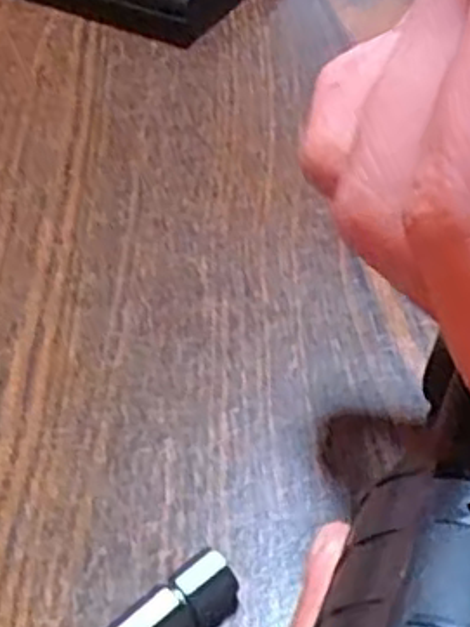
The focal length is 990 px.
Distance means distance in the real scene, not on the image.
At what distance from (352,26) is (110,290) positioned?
141 mm

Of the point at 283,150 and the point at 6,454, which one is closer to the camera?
the point at 6,454

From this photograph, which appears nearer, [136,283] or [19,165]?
[136,283]

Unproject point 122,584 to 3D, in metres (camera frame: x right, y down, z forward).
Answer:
(-0.022, 0.054, 0.200)

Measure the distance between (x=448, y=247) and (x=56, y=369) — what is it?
0.455 ft

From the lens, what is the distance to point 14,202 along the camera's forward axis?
282mm

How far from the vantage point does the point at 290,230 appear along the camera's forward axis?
0.263 metres

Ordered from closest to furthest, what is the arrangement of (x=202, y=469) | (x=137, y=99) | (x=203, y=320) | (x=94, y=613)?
(x=94, y=613)
(x=202, y=469)
(x=203, y=320)
(x=137, y=99)

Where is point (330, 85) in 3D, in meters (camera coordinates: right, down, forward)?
(0.018, -0.042, 0.182)

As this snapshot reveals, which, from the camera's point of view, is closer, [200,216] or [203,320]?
[203,320]

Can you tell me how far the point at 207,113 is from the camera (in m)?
0.302

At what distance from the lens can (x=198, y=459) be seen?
0.219m

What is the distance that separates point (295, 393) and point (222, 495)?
30 mm

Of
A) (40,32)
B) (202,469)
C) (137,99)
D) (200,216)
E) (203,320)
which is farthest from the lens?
(40,32)

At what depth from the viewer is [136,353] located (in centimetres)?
24.0

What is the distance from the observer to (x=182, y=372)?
23.5cm

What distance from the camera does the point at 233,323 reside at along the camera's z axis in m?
0.243

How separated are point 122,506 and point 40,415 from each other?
0.106 ft

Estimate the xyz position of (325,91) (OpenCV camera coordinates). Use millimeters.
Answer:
(17, -41, 182)

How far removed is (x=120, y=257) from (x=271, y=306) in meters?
0.045

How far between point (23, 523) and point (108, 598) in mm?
26

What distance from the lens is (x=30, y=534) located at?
209 mm

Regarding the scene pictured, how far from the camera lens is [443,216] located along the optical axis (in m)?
0.122
